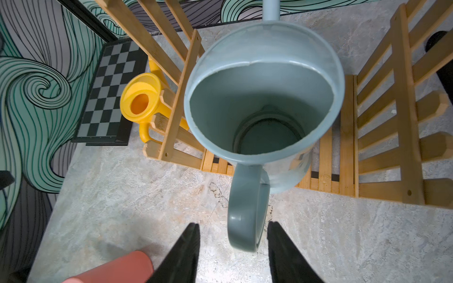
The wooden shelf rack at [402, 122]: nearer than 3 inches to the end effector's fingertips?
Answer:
No.
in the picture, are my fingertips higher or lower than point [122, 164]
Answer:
Lower.
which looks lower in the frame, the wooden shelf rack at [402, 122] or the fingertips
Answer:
The fingertips.
